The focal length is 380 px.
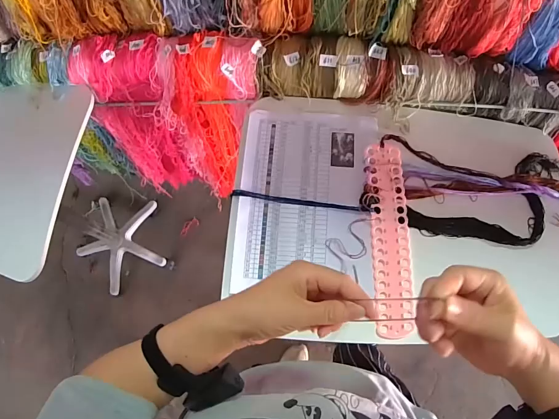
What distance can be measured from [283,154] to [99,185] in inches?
45.80

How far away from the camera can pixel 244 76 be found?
1.915ft

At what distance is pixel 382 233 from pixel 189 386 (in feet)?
1.13

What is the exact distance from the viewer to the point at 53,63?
1.930 ft

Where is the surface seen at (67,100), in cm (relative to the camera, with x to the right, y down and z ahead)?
(-39.6, -20.1, 60.5)

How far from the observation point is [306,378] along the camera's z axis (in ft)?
1.52

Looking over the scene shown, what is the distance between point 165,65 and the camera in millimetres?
586

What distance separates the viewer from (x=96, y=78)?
600 millimetres

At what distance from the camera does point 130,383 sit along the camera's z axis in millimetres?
322

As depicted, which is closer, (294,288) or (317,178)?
(294,288)

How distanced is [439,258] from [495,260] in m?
0.10

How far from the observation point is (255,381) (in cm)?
47.9

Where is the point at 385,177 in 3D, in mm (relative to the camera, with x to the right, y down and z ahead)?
(162, -49, 566)

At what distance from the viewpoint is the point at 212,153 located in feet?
2.65

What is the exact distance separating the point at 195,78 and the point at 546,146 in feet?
2.16

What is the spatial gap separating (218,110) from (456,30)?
435mm

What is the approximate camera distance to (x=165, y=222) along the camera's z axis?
4.775 feet

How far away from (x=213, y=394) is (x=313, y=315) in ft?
0.48

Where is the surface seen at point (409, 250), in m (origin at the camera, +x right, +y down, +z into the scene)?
(0.194, 0.062, 0.542)
